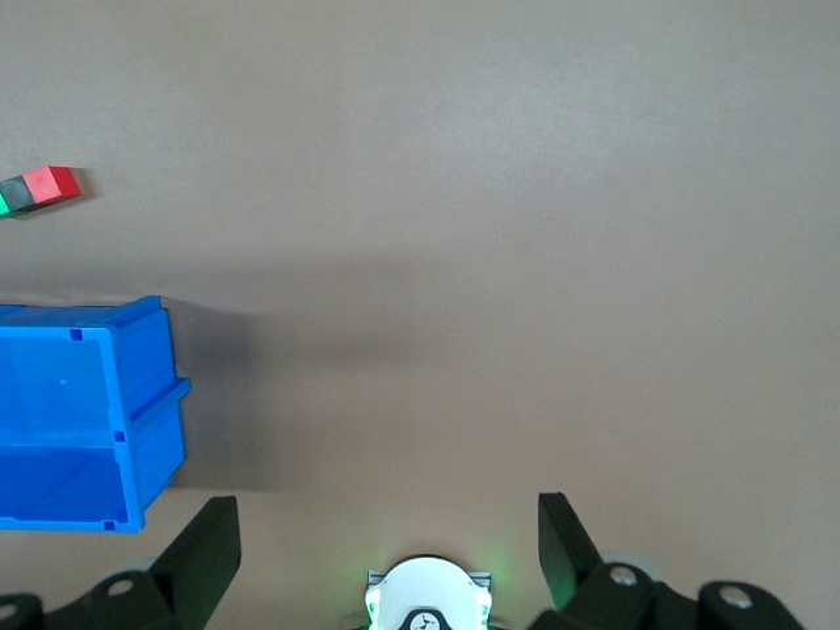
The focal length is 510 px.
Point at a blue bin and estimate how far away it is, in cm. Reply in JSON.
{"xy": [92, 390], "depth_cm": 69.6}
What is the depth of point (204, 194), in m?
0.627
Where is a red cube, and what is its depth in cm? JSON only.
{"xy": [50, 184], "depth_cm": 59.5}
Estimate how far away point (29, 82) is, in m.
0.604
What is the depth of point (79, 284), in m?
0.666
